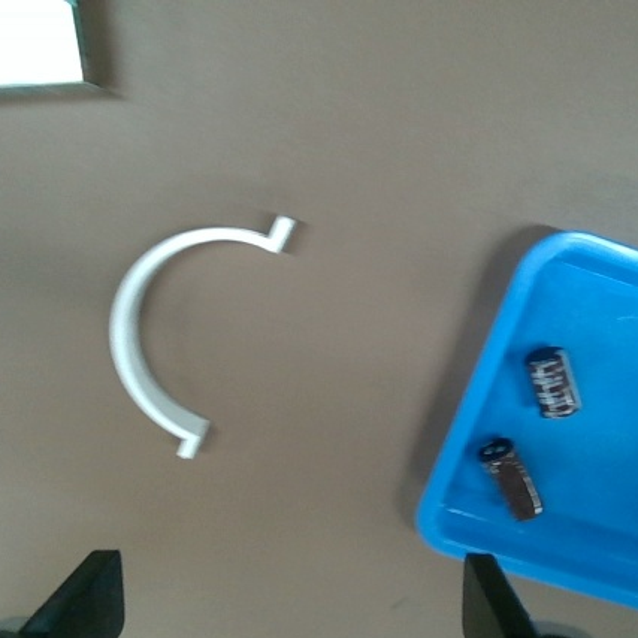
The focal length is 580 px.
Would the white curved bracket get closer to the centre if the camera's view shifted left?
Yes.

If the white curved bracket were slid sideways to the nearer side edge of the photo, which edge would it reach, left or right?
Left.

